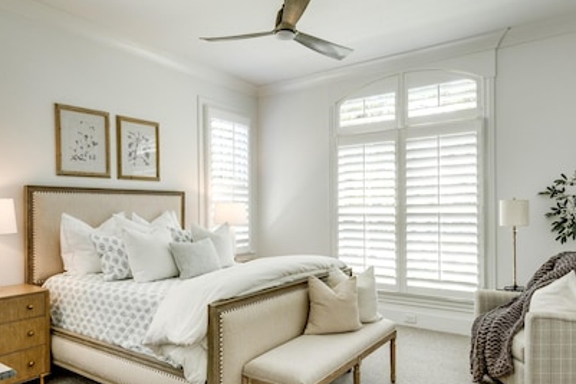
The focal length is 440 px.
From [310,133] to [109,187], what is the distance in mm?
2481

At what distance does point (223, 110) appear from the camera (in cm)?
541

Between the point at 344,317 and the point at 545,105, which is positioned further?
the point at 545,105

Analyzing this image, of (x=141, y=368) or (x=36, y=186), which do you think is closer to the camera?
(x=141, y=368)

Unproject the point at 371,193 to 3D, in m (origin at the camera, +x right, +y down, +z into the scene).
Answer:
(0.94, 0.02, 4.98)

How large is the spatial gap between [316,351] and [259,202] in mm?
3517

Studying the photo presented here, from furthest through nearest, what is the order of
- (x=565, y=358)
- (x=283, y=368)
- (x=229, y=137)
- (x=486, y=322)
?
1. (x=229, y=137)
2. (x=486, y=322)
3. (x=565, y=358)
4. (x=283, y=368)

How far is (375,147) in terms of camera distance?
497cm

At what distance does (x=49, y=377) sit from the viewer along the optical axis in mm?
3331

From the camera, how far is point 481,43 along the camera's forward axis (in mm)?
4358

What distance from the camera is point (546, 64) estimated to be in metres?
4.09

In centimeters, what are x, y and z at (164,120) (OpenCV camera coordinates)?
(-133, -76, 470)

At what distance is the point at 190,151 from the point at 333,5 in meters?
2.25

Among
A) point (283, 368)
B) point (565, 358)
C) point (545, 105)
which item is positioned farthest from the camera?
point (545, 105)

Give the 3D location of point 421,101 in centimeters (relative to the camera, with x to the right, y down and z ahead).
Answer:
(141, -95, 469)

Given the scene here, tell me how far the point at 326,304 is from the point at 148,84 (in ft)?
9.86

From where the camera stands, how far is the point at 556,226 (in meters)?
3.76

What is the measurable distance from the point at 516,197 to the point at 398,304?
1.62 metres

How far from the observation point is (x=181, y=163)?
4870 millimetres

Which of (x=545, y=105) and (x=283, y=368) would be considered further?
(x=545, y=105)

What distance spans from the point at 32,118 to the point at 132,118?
3.17 ft

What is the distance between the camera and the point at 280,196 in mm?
5715

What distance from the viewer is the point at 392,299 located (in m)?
4.81
